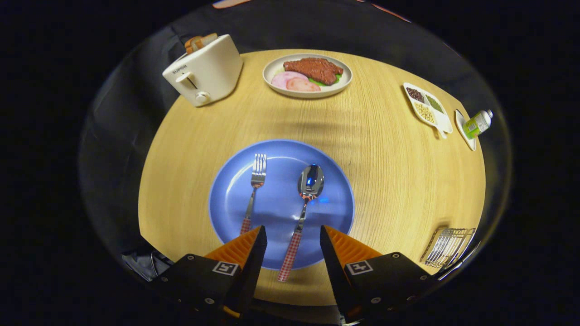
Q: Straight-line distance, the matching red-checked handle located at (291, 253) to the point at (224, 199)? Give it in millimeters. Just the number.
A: 138
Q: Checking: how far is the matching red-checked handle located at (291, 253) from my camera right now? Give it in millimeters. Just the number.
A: 167
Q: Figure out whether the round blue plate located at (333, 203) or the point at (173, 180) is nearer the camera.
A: round blue plate located at (333, 203)
